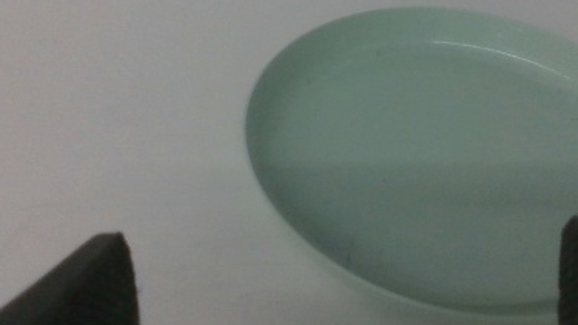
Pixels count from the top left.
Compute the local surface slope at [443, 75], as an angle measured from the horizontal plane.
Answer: 1 deg
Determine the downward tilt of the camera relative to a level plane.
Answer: 45 deg
